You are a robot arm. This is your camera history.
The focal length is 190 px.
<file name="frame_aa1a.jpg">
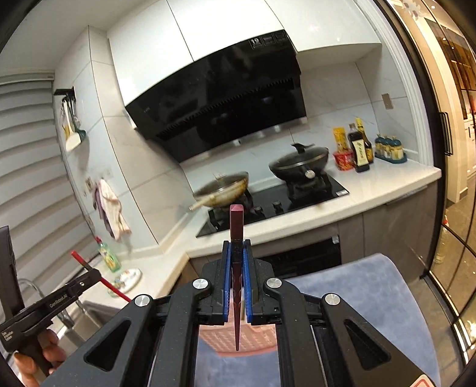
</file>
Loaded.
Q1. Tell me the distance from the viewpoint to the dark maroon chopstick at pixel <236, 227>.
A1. About 0.105 m.

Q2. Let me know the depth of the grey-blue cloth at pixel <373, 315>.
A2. About 0.264 m.

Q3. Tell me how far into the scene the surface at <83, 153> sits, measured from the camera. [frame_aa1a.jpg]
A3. About 0.757 m.

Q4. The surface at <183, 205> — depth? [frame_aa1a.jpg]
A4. About 1.188 m.

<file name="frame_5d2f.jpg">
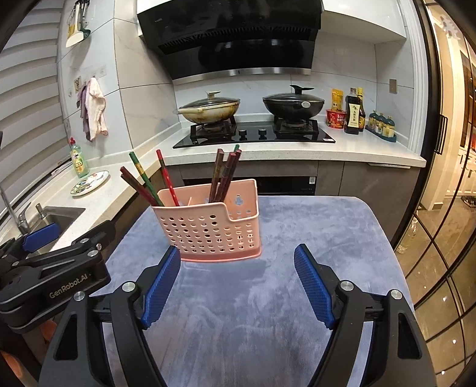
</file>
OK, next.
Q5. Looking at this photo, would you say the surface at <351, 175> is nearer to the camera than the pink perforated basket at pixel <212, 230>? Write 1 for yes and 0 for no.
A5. 0

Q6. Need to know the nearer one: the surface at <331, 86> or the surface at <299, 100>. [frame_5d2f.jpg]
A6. The surface at <299, 100>.

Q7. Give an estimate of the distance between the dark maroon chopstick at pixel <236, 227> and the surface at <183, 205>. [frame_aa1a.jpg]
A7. About 1.140 m.

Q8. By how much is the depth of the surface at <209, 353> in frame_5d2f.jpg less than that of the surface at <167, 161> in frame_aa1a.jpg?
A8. 0.956 m.

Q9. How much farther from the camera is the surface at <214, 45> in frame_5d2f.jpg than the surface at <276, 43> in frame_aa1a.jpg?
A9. 0.191 m.

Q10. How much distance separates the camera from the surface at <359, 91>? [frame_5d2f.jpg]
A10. About 0.818 m.

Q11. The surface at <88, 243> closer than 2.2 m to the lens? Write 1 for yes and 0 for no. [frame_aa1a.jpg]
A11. 1

